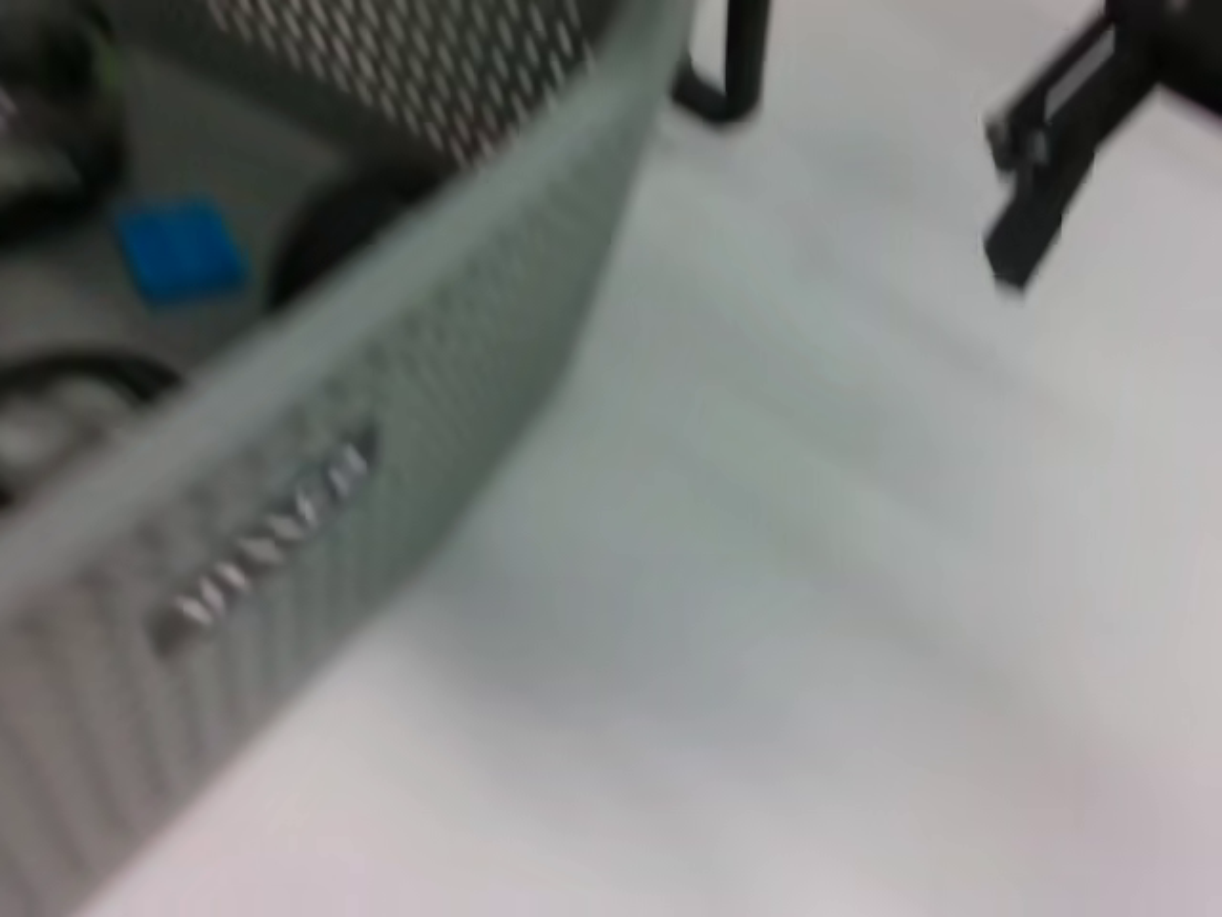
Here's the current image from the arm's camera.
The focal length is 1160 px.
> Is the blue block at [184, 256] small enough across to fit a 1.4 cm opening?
nope
